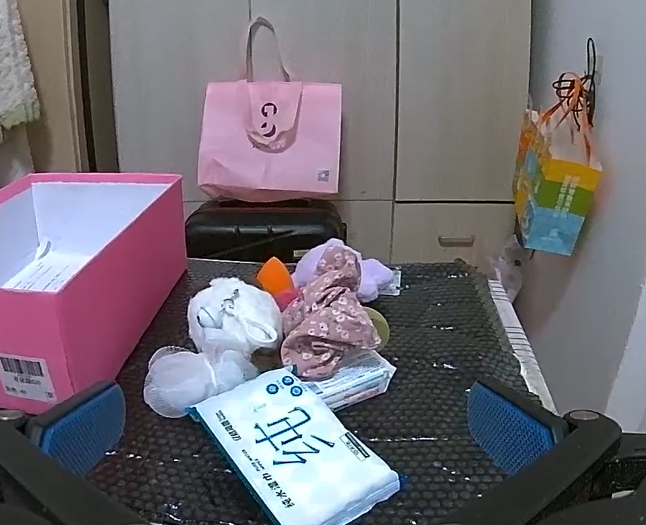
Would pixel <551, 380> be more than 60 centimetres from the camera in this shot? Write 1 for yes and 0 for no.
1
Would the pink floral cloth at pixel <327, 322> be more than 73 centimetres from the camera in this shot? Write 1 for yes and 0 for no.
0
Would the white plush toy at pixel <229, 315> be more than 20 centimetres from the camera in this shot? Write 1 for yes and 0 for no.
1
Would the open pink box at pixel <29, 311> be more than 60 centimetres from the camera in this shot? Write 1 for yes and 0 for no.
0
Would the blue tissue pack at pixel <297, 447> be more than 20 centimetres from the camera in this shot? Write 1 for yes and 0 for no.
1
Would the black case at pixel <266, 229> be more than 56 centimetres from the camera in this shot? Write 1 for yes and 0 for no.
1
